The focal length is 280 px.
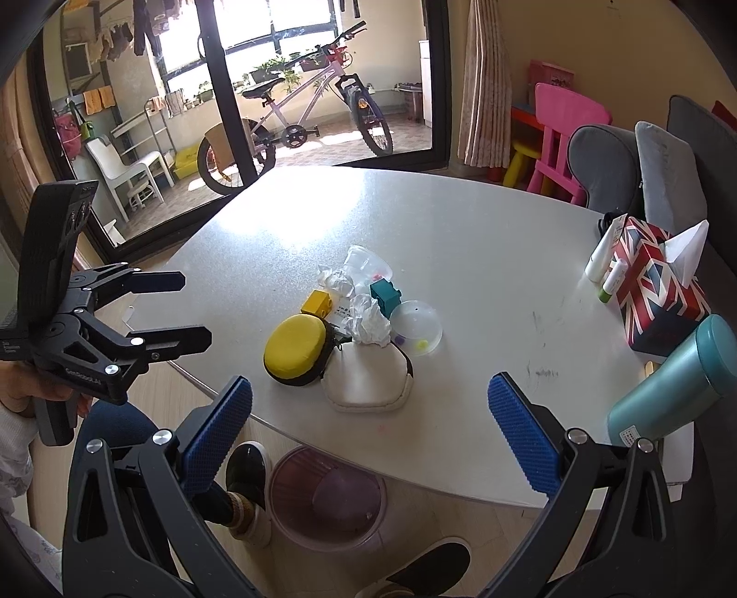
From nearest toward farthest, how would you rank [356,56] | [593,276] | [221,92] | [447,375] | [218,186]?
[447,375] → [593,276] → [221,92] → [218,186] → [356,56]

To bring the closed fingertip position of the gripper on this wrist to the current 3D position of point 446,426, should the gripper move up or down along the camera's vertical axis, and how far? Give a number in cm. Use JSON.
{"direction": "down", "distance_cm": 8.0}

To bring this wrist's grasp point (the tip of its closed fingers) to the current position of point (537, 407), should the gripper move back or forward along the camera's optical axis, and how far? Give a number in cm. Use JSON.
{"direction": "back", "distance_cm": 4.7}

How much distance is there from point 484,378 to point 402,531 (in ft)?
1.630

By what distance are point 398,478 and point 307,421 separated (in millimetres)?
100

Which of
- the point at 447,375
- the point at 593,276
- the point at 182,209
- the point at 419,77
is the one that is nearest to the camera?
the point at 447,375

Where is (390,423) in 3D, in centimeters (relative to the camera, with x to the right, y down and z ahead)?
(2.0, 11.5, 24.2)

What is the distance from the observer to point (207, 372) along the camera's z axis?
11.57 inches

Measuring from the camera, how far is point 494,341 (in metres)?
0.284

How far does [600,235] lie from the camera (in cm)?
37.9

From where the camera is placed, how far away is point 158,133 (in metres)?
1.874

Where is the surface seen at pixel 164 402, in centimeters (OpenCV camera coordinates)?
(-70.4, 35.9, 73.8)

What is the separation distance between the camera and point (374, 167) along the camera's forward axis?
1.480 meters

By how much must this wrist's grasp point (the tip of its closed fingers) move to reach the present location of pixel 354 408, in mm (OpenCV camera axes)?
(-14, 64, 116)

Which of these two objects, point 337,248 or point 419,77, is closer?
point 337,248

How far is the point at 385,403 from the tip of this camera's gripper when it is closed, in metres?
0.124

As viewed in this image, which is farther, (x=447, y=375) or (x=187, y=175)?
(x=187, y=175)

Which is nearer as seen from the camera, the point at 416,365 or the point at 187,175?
the point at 416,365

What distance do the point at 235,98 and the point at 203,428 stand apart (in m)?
1.437

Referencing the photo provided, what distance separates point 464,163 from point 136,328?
1595mm

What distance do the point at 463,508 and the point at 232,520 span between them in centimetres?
50.4

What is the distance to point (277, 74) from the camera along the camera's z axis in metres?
1.961

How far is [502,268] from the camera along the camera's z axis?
353mm

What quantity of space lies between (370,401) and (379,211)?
0.334 metres

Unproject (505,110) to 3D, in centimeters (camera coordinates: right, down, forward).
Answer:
(64.9, -89.9, 101.5)

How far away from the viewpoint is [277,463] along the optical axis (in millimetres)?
423

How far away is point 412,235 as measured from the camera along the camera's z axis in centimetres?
41.7
